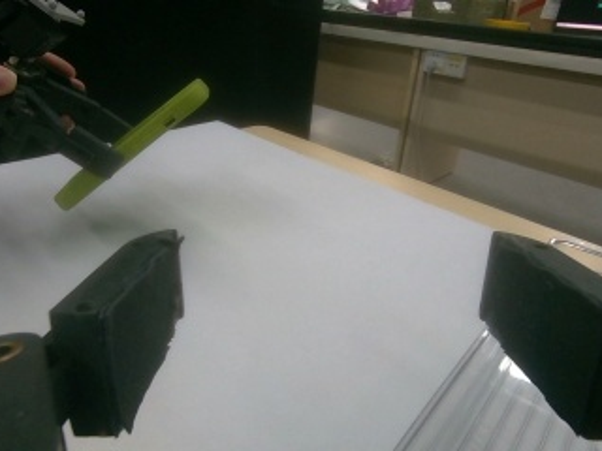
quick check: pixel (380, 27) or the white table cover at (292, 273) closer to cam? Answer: white table cover at (292, 273)
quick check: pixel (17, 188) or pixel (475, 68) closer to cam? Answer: pixel (17, 188)
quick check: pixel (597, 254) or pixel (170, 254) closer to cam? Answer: pixel (170, 254)
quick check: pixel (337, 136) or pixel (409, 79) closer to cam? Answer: pixel (409, 79)
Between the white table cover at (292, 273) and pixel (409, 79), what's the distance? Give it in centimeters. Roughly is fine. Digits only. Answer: 159
